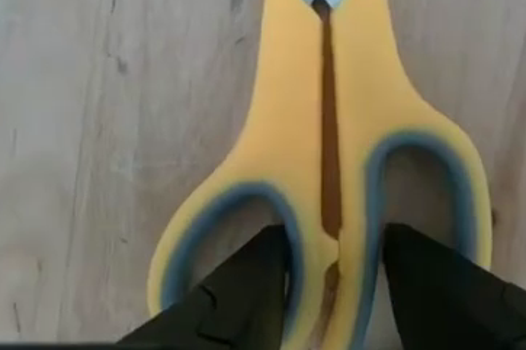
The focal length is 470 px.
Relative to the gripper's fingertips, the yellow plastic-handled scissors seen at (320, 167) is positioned 0 cm to the left, 2 cm up and 1 cm back.
